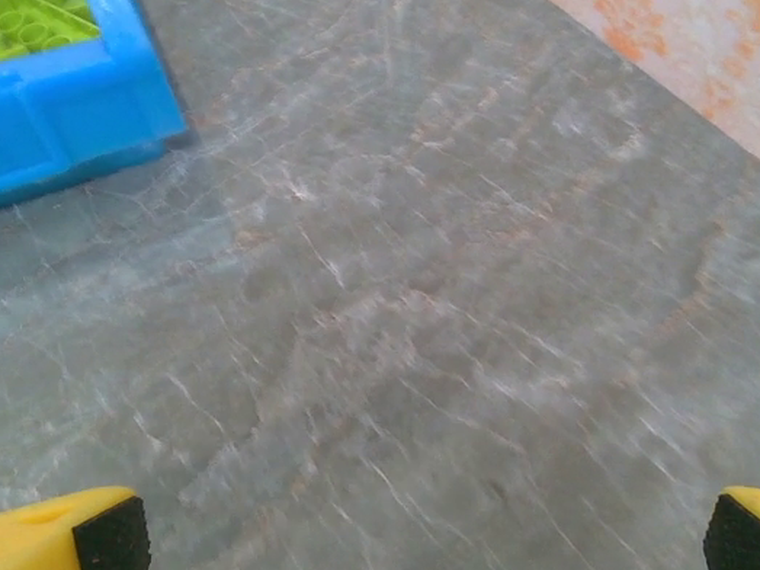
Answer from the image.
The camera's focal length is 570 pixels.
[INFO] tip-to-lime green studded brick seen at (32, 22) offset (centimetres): left: 17, up: 7, forward: 21
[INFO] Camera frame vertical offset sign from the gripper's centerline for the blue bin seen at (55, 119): up
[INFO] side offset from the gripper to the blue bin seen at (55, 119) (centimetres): left: 12
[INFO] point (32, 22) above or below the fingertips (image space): above
